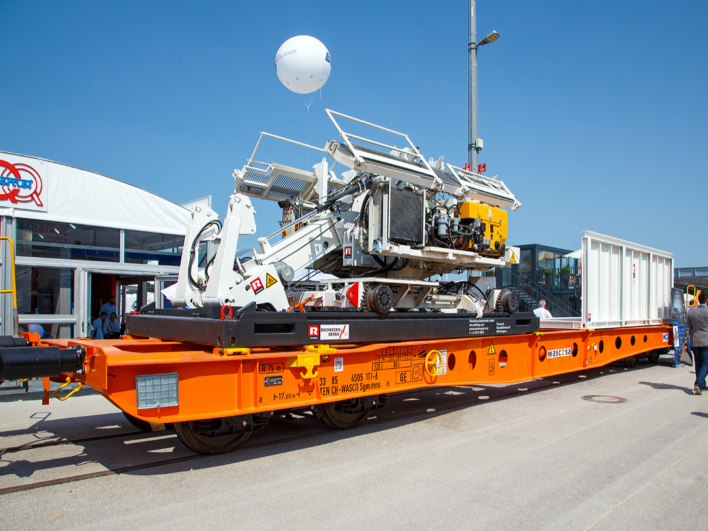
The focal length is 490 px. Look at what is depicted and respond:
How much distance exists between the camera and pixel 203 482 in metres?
4.40

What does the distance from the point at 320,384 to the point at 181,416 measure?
152 cm

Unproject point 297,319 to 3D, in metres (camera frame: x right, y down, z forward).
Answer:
(-0.60, 0.57, 5.28)

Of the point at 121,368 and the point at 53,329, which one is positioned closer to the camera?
the point at 121,368

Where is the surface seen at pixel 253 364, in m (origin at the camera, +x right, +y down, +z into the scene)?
(-0.98, 0.97, 4.86)

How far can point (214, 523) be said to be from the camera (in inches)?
141

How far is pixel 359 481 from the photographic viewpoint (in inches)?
174

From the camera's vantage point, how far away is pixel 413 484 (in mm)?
4357

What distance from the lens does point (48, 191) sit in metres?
10.6

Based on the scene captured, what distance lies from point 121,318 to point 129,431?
1116 centimetres

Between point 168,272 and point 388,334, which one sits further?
point 168,272

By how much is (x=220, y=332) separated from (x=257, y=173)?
359 centimetres

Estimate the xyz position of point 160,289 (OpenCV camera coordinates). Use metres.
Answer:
(-4.48, 0.55, 11.49)

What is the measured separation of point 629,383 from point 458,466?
679 cm

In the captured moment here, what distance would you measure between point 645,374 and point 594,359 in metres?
2.51

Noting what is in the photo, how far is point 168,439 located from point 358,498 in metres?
2.89

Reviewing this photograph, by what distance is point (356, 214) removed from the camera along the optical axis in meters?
7.12

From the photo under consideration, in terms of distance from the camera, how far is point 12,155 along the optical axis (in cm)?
1013

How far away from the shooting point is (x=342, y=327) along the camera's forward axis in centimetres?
563

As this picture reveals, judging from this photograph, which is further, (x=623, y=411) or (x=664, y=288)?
(x=664, y=288)

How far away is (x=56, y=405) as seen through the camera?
7.95 m

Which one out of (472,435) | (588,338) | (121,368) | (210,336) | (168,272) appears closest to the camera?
(121,368)

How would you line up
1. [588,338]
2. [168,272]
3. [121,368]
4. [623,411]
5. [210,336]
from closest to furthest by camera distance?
[121,368] → [210,336] → [623,411] → [588,338] → [168,272]
